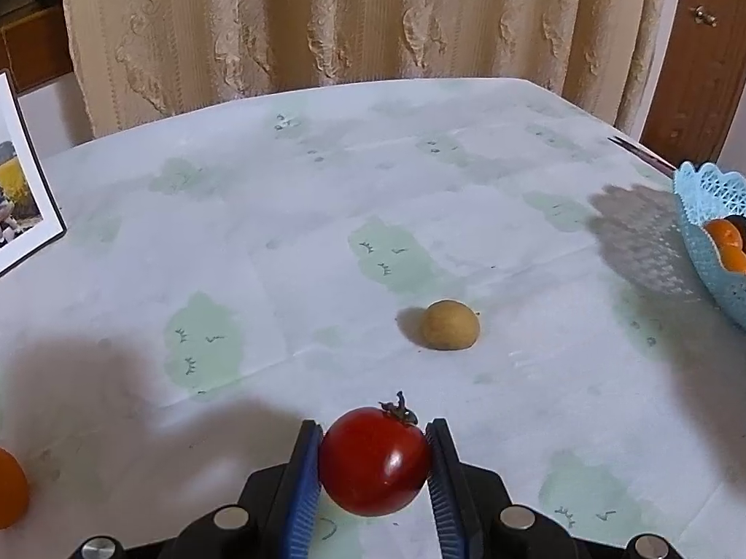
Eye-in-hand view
> If something moved straight from the lens to each object at the same pace, which trip, to the tan round fruit near <449, 326> or the red tomato near <372, 457>, would be quicker?
the red tomato
> To centre the blue lattice basket near <708, 194> in the frame, would a left or right pan of the camera help?
right
> If the blue lattice basket near <708, 194> were shoved to the left across the picture, would it head toward the edge or the middle?
the middle
